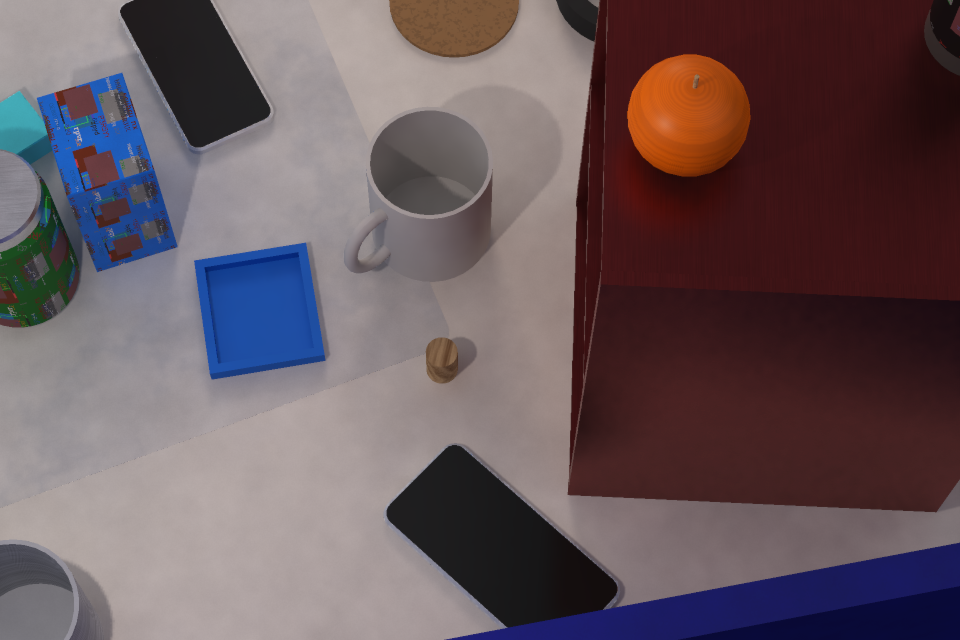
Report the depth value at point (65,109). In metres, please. Roughly 1.33 meters
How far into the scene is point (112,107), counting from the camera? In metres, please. Roughly 1.33 meters
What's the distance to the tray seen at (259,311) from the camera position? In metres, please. Roughly 1.39 meters
